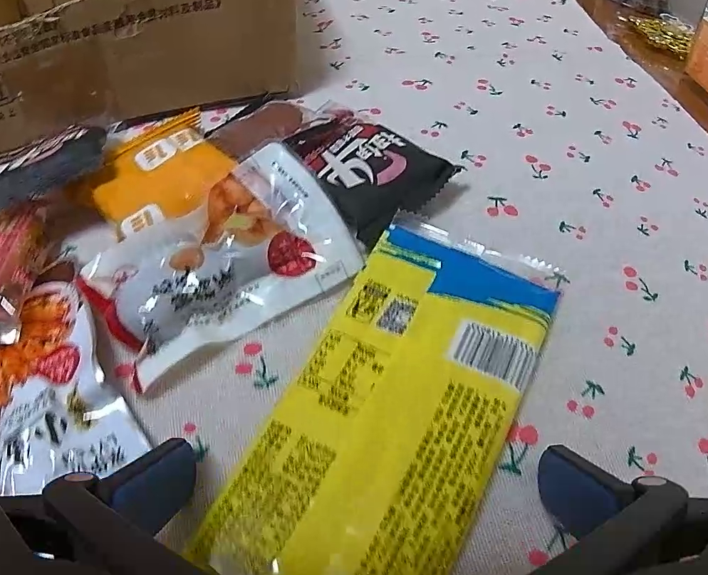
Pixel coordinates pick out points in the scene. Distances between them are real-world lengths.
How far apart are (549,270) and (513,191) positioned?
4.7 centimetres

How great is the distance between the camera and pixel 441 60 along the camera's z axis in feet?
0.99

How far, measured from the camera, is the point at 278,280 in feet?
0.59

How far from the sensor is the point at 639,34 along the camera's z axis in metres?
0.37

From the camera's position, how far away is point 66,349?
16.5cm

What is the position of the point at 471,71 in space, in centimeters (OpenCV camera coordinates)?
(6.9, -13.1, 29.5)

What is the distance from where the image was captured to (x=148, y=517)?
10.3cm

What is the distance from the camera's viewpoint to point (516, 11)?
1.229 feet

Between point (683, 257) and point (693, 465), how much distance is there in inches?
3.93

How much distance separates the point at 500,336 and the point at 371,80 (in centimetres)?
18.2

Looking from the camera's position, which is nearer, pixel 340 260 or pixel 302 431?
pixel 302 431

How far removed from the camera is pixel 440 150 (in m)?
0.24

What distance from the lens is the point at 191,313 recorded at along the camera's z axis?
0.17 meters

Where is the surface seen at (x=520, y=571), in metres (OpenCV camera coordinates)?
(0.046, 0.077, 0.125)

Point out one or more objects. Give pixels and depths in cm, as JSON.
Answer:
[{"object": "black packet", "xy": [373, 171], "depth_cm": 20.5}, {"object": "white nut packet", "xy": [229, 263], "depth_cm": 17.3}]

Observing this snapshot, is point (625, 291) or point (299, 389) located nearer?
point (299, 389)

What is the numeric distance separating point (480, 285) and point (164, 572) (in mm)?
142

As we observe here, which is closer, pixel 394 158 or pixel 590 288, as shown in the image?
pixel 590 288
